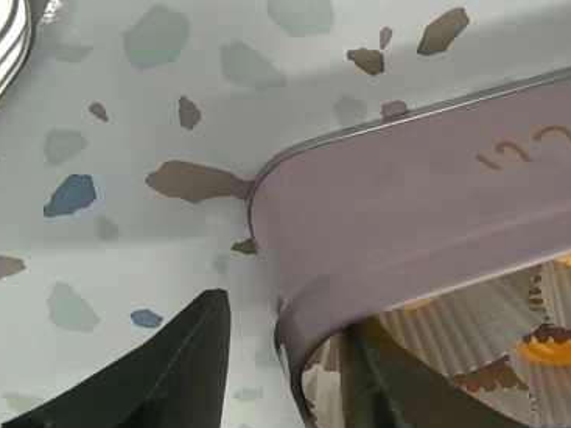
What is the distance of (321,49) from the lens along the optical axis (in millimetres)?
139

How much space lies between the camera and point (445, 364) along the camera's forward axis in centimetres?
16.6

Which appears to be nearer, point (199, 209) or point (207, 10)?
point (207, 10)

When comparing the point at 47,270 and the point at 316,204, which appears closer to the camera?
the point at 316,204

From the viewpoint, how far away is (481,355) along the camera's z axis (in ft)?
0.552

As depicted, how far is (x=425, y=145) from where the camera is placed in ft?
0.468

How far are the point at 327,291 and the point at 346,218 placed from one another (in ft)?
0.065

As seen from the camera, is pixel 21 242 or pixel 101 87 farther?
pixel 21 242

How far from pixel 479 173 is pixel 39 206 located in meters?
0.106

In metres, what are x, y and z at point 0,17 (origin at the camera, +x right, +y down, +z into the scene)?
(-0.056, -0.039, 0.121)

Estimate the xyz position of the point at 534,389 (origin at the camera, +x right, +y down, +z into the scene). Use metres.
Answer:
(0.086, 0.061, 0.206)

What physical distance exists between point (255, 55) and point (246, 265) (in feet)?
0.214

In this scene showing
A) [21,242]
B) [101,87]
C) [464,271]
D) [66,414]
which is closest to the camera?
[66,414]

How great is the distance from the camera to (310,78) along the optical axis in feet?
0.469

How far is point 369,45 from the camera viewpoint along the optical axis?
14.0cm

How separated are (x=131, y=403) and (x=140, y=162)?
7.8 cm

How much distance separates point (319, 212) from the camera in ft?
0.445

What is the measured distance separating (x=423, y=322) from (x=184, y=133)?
0.271ft

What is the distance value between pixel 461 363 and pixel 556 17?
0.094m

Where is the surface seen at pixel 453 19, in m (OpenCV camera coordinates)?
(0.039, -0.046, 0.140)

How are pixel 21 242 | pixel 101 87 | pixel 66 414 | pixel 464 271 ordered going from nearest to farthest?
pixel 66 414 < pixel 464 271 < pixel 101 87 < pixel 21 242

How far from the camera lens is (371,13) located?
135 millimetres

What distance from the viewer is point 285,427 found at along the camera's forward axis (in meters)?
0.235
